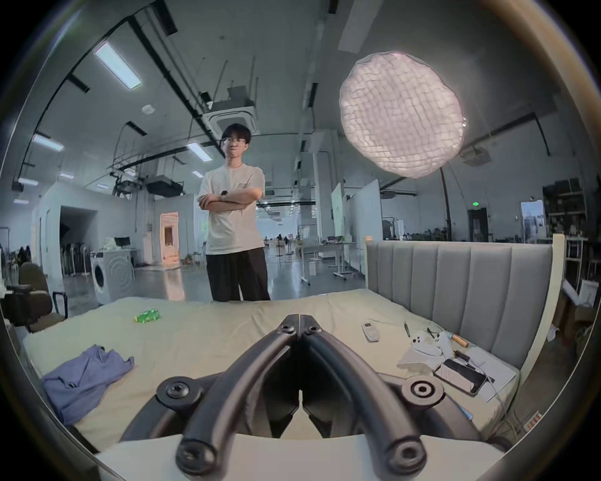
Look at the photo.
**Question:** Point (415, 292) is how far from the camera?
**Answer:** about 27.9 inches

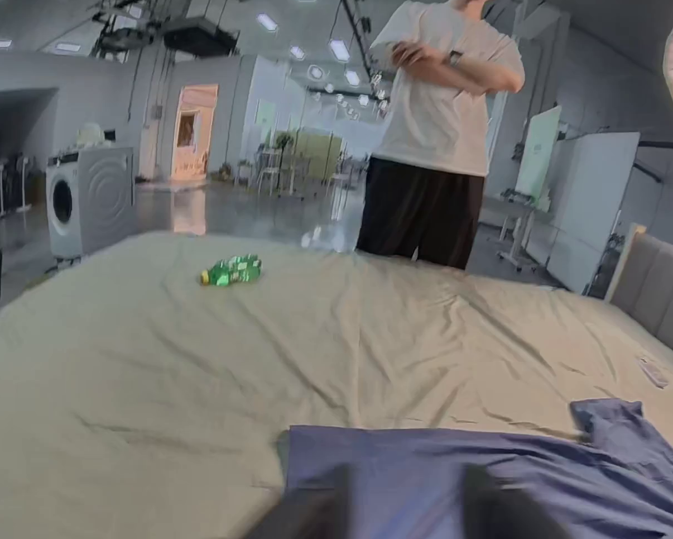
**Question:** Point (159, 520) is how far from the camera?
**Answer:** about 8.7 inches

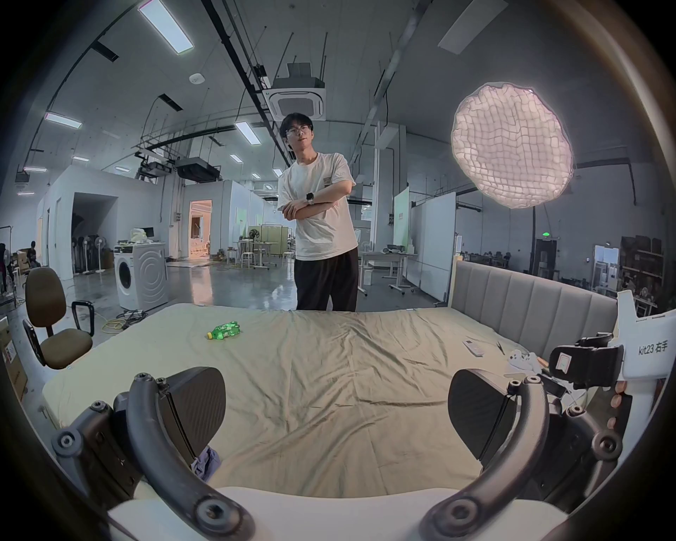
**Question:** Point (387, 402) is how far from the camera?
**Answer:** about 19.2 inches

